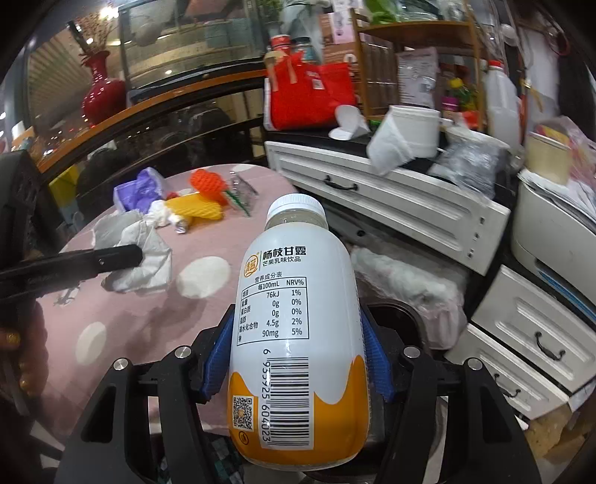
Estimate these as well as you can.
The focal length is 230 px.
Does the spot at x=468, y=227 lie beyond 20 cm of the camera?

Yep.

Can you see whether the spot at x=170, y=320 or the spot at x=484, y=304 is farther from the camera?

The spot at x=484, y=304.

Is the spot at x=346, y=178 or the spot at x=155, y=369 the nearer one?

The spot at x=155, y=369.

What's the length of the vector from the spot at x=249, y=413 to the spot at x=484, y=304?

51.1 cm.

